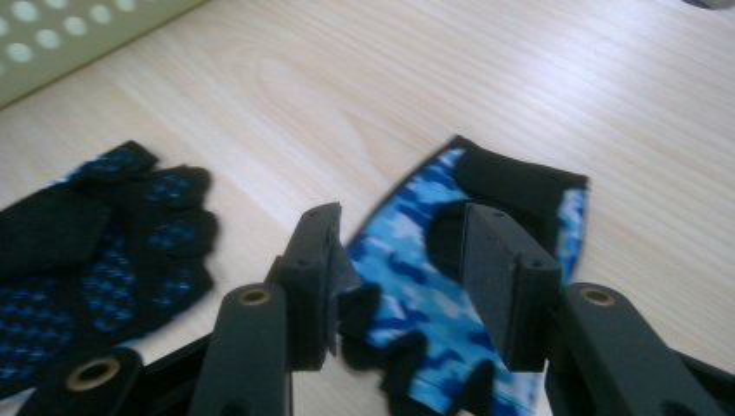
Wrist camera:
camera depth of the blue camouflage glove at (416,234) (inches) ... 6
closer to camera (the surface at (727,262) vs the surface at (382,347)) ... surface at (382,347)
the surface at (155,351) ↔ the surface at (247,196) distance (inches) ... 3
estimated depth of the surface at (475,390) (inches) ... 5
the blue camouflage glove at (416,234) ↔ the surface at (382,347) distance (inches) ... 2
